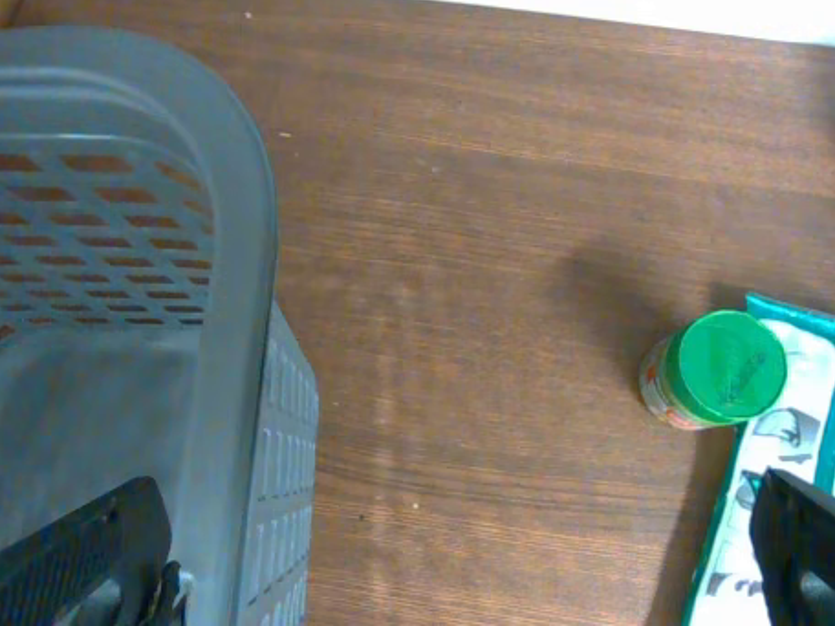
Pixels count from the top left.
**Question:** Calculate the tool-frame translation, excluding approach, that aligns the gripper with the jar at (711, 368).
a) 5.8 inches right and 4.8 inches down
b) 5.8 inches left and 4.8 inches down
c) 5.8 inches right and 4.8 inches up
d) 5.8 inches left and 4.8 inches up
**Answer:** a) 5.8 inches right and 4.8 inches down

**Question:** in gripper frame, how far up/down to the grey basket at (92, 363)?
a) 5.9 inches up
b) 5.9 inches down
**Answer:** b) 5.9 inches down

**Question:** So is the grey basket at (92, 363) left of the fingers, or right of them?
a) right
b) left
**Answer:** b) left

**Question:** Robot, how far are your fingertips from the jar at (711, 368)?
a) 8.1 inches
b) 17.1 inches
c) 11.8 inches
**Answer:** c) 11.8 inches

